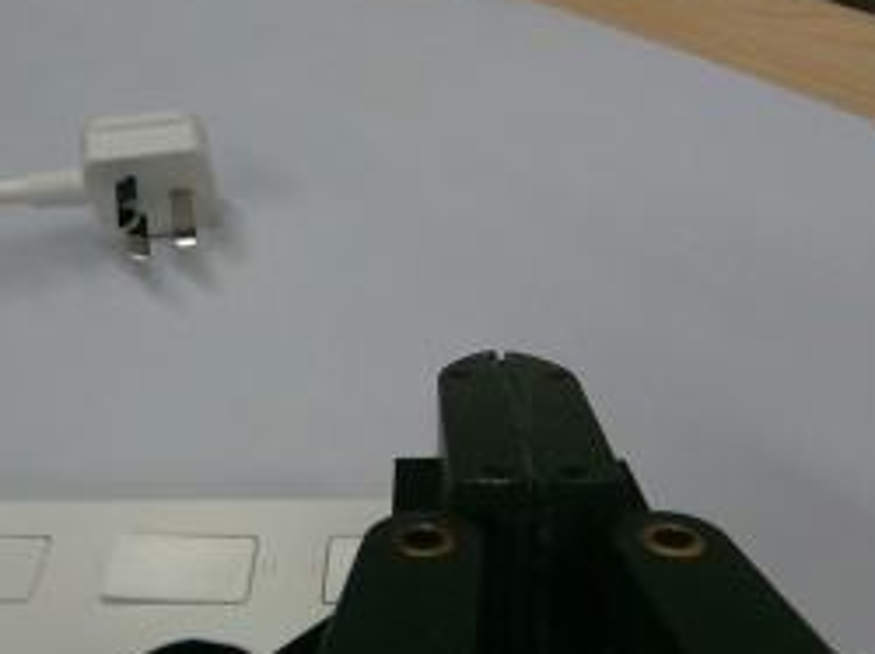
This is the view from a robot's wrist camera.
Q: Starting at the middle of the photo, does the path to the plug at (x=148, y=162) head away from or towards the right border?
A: Away from
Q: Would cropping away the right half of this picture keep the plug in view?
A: Yes
